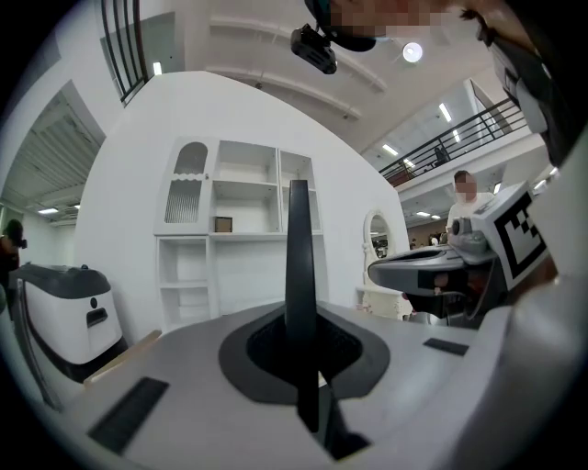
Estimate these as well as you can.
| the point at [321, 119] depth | 140.2 in. |
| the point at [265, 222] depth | 40.0 in. |
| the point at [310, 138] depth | 57.2 in. |
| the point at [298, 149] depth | 52.1 in. |
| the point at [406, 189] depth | 128.0 in. |
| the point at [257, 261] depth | 37.7 in. |
